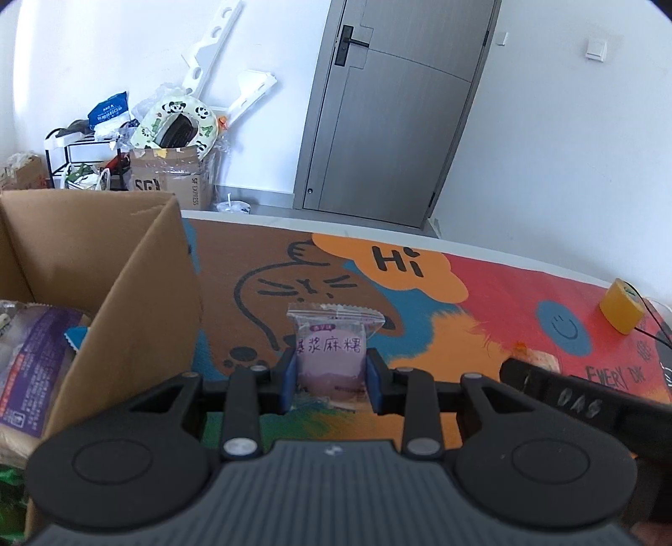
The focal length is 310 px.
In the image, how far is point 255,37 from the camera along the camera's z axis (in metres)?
1.143

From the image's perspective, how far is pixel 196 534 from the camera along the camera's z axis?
1.34 inches

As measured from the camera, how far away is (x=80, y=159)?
4.259ft

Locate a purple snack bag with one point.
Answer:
(29, 360)

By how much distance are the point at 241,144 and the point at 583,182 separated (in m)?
1.571

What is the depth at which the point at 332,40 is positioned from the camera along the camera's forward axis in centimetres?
119.1

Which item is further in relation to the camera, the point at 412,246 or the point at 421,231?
the point at 421,231

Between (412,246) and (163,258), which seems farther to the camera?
(412,246)

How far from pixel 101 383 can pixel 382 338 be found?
19.1 centimetres

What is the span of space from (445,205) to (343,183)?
23.64 inches

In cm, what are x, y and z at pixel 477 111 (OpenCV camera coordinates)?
(76.7, -89.6, 135.2)

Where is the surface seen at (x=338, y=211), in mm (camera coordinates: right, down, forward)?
(35, -416, 1835)

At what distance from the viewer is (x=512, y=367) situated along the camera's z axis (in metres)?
0.143

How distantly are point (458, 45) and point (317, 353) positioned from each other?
1.780 meters

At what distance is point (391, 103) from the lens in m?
1.424

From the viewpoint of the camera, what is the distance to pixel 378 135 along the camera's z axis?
1.538 metres

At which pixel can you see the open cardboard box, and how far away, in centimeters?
[138, 285], 9.2 centimeters

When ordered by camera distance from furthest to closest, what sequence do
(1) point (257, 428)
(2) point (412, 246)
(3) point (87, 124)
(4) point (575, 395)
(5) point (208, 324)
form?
1. (3) point (87, 124)
2. (2) point (412, 246)
3. (5) point (208, 324)
4. (4) point (575, 395)
5. (1) point (257, 428)

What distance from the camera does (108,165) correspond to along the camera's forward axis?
1.259 metres
